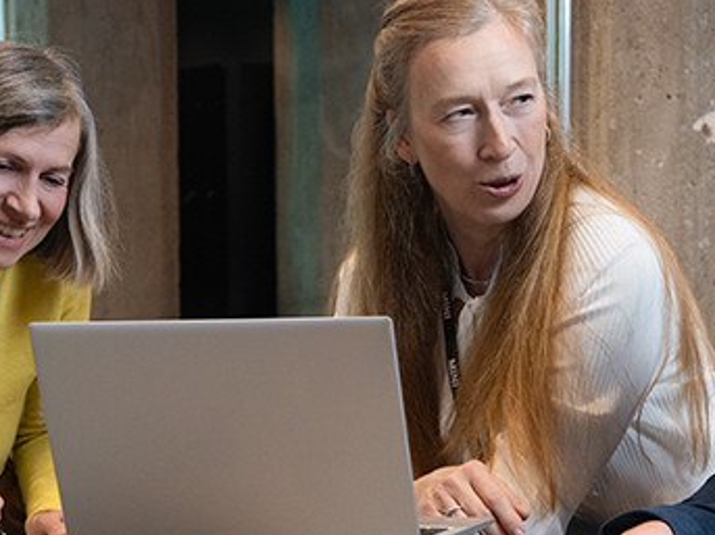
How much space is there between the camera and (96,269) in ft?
8.26

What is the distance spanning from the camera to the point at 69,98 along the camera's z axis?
245 centimetres

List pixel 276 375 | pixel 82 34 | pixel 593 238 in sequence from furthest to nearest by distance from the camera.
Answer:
pixel 82 34 > pixel 593 238 > pixel 276 375

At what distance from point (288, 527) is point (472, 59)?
0.72 m

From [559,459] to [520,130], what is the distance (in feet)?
1.43

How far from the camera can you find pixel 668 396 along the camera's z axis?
217 cm

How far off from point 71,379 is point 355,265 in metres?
0.71

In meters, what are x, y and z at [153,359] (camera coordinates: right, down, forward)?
(-0.21, 0.09, 1.77)

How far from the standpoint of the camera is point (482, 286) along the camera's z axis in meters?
2.30

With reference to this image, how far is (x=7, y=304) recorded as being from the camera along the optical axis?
2459 mm

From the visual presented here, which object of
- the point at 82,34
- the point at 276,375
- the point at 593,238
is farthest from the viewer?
the point at 82,34

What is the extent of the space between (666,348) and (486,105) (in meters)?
0.39

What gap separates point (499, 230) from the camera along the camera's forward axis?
7.46ft

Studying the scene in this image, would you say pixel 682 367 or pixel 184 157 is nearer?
pixel 682 367

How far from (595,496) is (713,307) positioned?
6.40ft

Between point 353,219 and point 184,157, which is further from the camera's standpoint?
point 184,157

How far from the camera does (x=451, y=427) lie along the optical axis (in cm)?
224

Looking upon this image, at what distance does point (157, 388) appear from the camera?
1780 millimetres

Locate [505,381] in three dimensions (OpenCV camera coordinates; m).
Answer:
(0.18, 0.14, 2.10)

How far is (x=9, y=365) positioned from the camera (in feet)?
7.95

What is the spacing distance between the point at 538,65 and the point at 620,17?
1686mm

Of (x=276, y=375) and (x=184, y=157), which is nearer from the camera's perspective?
(x=276, y=375)

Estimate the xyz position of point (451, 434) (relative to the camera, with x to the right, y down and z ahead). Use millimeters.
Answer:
(124, 219, 2239)
